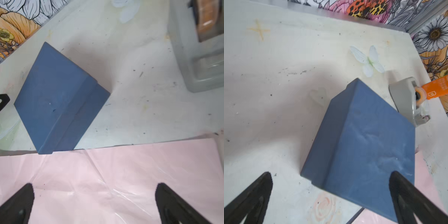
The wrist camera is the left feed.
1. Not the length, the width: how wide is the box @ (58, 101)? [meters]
0.146
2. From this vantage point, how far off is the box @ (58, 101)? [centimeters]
18.1
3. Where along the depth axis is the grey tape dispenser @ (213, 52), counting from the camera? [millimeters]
129
